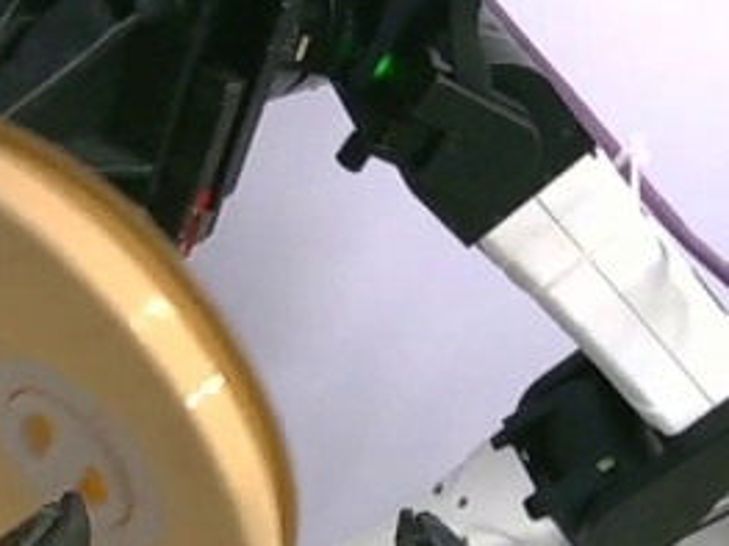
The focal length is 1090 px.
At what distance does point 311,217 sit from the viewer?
0.82m

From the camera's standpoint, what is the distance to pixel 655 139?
860 millimetres

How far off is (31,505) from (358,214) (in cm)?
62.7

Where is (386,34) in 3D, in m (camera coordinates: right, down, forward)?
(0.006, -0.073, 0.348)

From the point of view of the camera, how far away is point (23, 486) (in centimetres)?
20.0

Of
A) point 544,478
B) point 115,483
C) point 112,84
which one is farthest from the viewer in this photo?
point 544,478

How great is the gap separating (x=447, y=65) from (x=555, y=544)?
0.921 ft

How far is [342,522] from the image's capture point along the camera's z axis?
2.995ft

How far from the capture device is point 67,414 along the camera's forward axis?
0.17 m

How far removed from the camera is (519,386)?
0.89m

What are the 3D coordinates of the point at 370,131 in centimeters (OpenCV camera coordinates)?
(0.1, -4.5, 36.1)

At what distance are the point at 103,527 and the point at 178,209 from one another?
102 millimetres

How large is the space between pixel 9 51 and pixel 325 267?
605 millimetres

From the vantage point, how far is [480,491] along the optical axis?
21.51 inches

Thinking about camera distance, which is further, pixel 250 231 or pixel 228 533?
pixel 250 231

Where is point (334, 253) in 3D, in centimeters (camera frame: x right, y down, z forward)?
(-2.4, -1.3, 82.9)

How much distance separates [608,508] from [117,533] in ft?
1.20

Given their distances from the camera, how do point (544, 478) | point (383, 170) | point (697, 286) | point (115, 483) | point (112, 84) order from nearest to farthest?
point (115, 483), point (112, 84), point (697, 286), point (544, 478), point (383, 170)

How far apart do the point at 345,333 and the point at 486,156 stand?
49.3 cm

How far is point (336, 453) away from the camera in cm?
89.0

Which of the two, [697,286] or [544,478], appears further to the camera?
[544,478]

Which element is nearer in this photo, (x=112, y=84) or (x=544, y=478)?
(x=112, y=84)

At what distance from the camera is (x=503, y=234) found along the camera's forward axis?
1.331 ft
